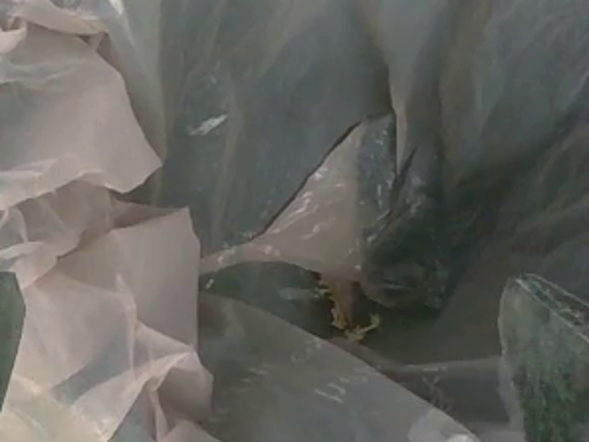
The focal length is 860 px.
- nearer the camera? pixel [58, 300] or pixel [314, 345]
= pixel [58, 300]
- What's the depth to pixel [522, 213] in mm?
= 372
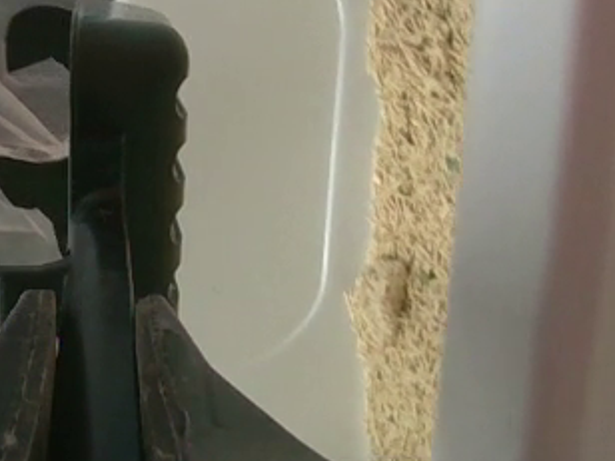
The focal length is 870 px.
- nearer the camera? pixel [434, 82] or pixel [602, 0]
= pixel [602, 0]
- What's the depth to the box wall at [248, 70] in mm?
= 414
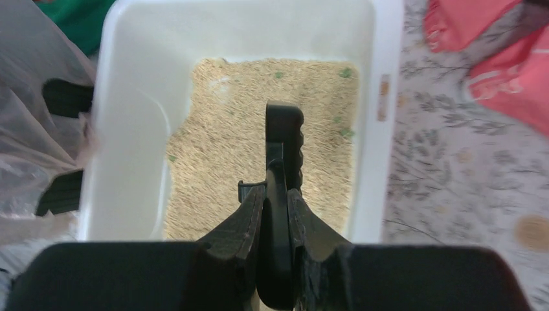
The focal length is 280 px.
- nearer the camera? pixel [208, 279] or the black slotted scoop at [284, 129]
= pixel [208, 279]
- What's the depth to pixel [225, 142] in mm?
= 410
